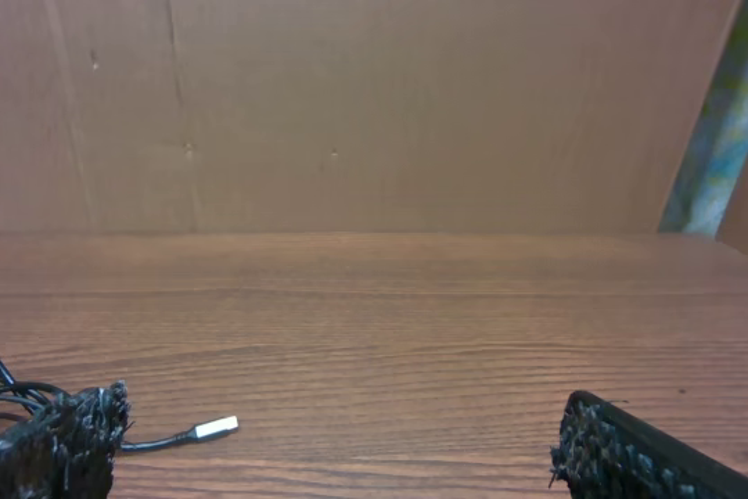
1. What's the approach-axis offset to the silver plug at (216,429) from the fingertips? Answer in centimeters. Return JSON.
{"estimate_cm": 15.9}
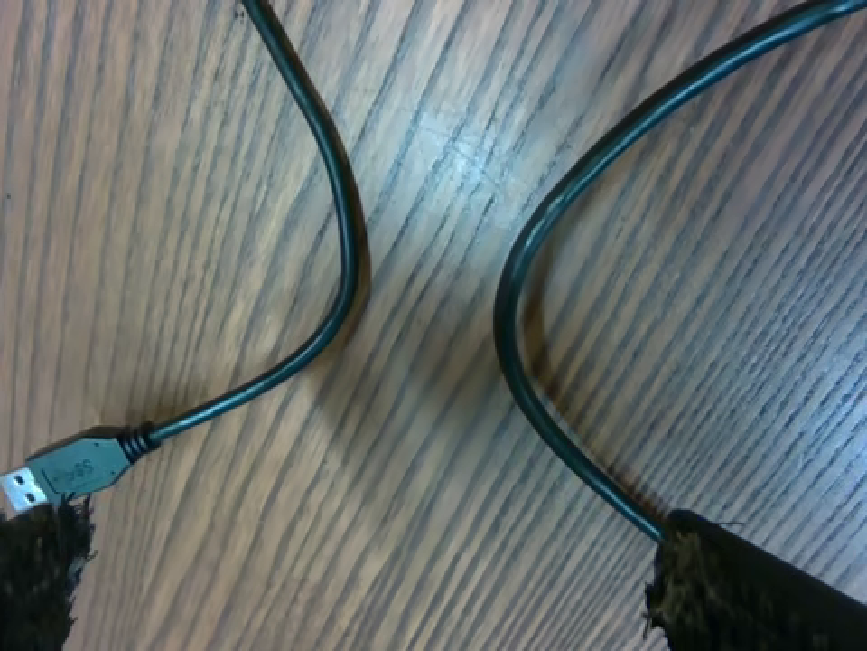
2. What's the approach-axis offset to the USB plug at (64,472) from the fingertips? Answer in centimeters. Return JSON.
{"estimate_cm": 5.4}
